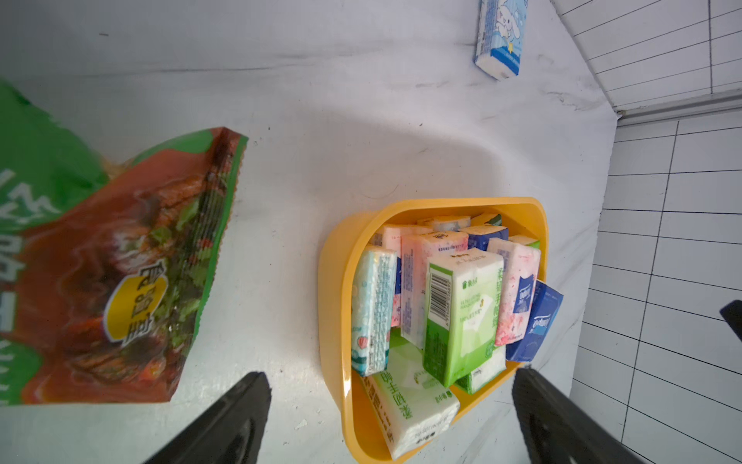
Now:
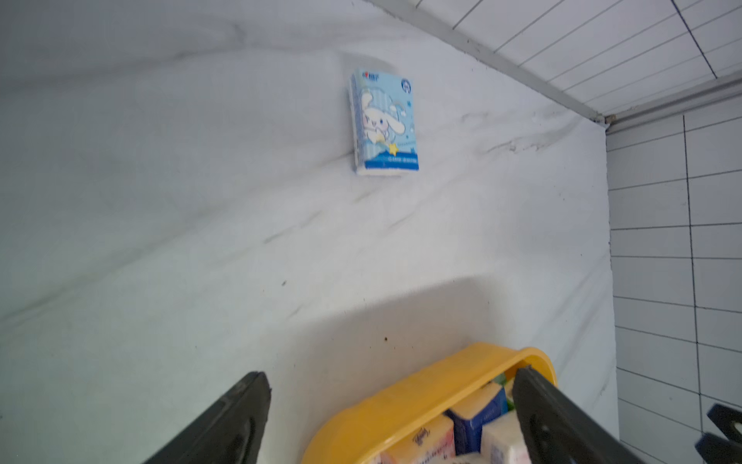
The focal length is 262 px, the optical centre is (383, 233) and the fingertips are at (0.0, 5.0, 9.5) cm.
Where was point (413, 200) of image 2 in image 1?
[499, 105]
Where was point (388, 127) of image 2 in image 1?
[511, 28]
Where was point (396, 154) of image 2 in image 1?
[510, 53]
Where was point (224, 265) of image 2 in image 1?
[392, 89]
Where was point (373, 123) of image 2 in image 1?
[504, 19]
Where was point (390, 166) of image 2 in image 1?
[504, 62]
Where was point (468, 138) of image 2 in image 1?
[539, 75]
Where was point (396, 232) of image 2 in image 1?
[486, 123]
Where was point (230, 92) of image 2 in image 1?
out of view
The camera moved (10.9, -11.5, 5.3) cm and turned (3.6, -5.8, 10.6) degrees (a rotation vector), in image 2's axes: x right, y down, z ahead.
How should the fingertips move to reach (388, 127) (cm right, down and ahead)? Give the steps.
Same point in image 1: (511, 28)
Lens distortion: small
Without the rotation = (511, 28) rotated by (-3.6, 5.8, -10.6) degrees = (499, 22)
Shift in x = 499 - 388 = 111 px
Pixels from centre = 499 - 383 = 116 px
Depth = (focal length * move right - pixels from centre * move ahead) / shift = (262 * 10.9 - 116 * 5.3) / 111 = (2855.8 - 614.8) / 111 = 2241 / 111 = 20.2 cm
Right of the camera: about 0.4 cm
Down from the camera: about -7.7 cm
From the fingertips = (right, down, depth) - fingertips = (0.4, -7.7, 20.2) - (0.0, 5.0, 9.5) = (0.4, -12.7, 10.7) cm
Would closing now pinch that exact spot? no
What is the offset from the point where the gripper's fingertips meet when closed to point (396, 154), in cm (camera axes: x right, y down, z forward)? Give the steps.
Same point in image 1: (510, 53)
Lens distortion: small, but non-square pixels can throw off triangulation
Depth: about 20.4 cm
Right of the camera: about 1.0 cm
Down from the camera: about -5.8 cm
From the fingertips = (right, down, depth) - fingertips = (1.0, -5.8, 20.4) - (0.0, 5.0, 9.5) = (1.0, -10.8, 10.9) cm
Would closing now pinch that exact spot? no
